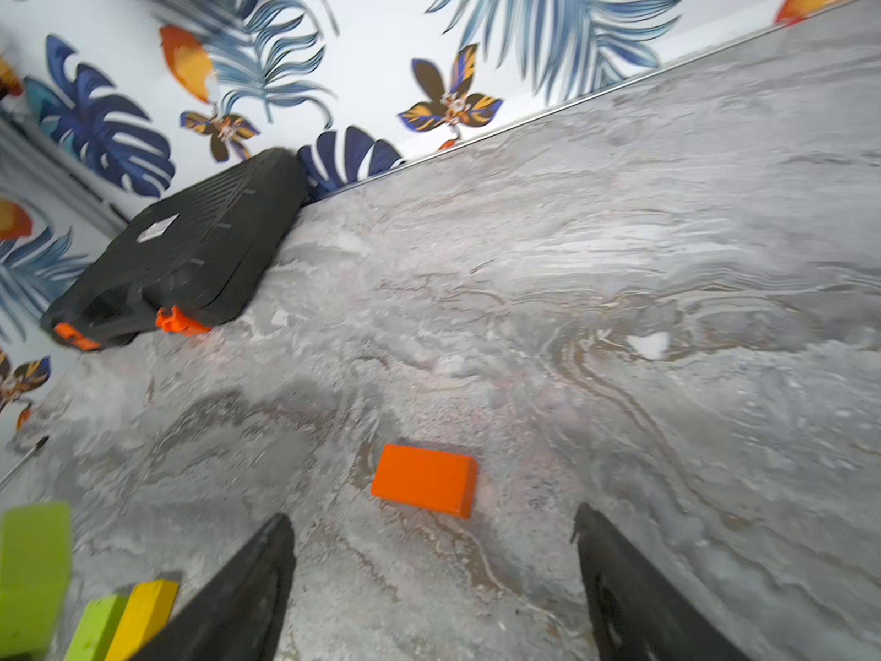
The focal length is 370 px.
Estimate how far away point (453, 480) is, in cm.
20.4
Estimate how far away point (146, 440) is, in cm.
38.2
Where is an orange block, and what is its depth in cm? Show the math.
Position in the image: (423, 480)
Opposite edges: (378, 466), (476, 490)
Size in the image = sqrt((476 - 378)**2 + (490 - 466)**2) = 101 px
Physical size ~ 6.2 cm
Distance = focal length * physical size / size in the image = 370 * 6.2 / 101 = 22.7 cm
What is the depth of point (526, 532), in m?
0.189
